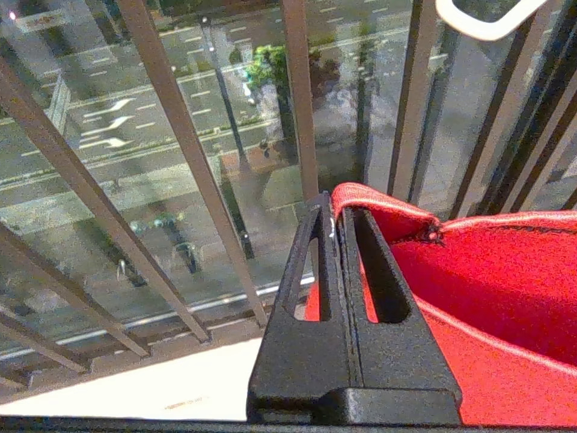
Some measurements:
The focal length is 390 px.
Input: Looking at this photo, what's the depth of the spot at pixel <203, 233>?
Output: Roughly 25in.
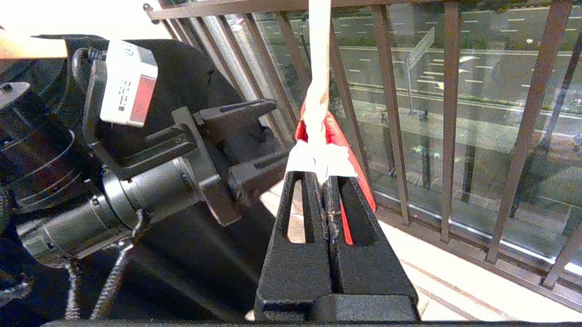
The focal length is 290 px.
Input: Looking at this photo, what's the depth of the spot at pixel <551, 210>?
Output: Roughly 24in.
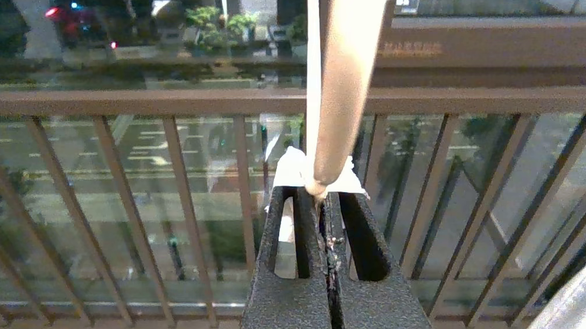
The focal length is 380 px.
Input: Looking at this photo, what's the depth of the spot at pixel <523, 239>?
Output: Roughly 33in.
